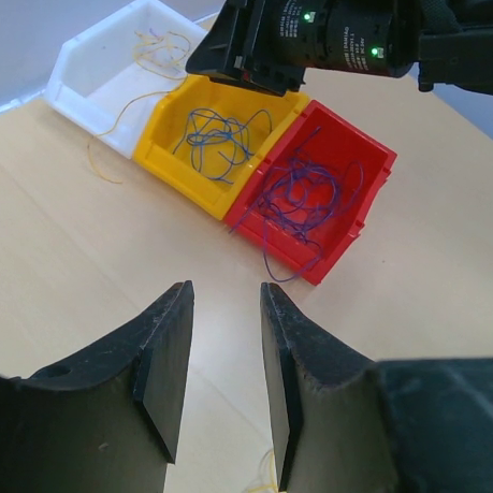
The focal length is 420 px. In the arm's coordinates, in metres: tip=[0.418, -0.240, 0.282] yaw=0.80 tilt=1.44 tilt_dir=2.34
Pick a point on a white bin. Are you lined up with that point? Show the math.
White bin: at (97, 76)
Going straight down, the gripper lands at: (170, 413)
Offset right in the image ~ -0.121 m
Offset up in the image ~ 0.366 m
Image right, in the arm's axes = (cos(yaw), sin(yaw)) = (cos(0.80), sin(0.80)) = (0.697, 0.717)
Image up, in the arm's axes = (-sin(yaw), cos(yaw)) = (-0.717, 0.697)
Move = offset right * image right + offset up * image up = -0.121 * (0.697, 0.717) + 0.366 * (-0.717, 0.697) = (-0.347, 0.168) m
New position = tip + move = (0.418, -0.240) + (-0.347, 0.168) = (0.071, -0.072) m
Distance to move = sqrt((-0.347)**2 + 0.168**2) = 0.386 m
Lined up (within 0.02 m)? 0.386 >= 0.02, so no
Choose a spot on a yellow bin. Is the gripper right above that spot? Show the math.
Yellow bin: at (164, 150)
Going straight down, the gripper lands at: (170, 413)
Offset right in the image ~ -0.031 m
Offset up in the image ~ 0.247 m
Image right, in the arm's axes = (cos(yaw), sin(yaw)) = (cos(0.80), sin(0.80)) = (0.697, 0.717)
Image up, in the arm's axes = (-sin(yaw), cos(yaw)) = (-0.717, 0.697)
Move = offset right * image right + offset up * image up = -0.031 * (0.697, 0.717) + 0.247 * (-0.717, 0.697) = (-0.199, 0.150) m
New position = tip + move = (0.418, -0.240) + (-0.199, 0.150) = (0.219, -0.090) m
Distance to move = sqrt((-0.199)**2 + 0.150**2) = 0.249 m
Lined up (within 0.02 m)? 0.249 >= 0.02, so no
